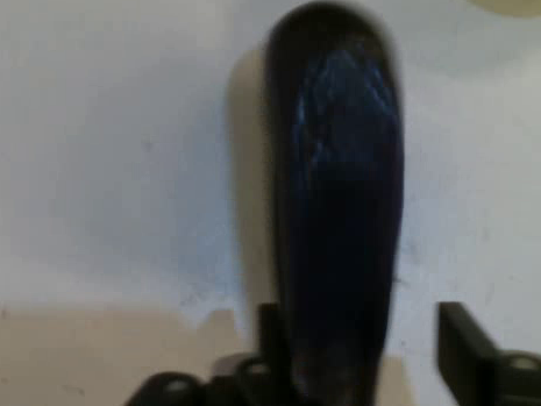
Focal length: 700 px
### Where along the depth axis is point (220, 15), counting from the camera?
0.251m.

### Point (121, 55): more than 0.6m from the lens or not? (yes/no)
No.

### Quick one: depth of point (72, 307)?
0.229m.

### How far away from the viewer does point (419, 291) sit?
0.246m.

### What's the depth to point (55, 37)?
0.242m.

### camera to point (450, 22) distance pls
0.262m.

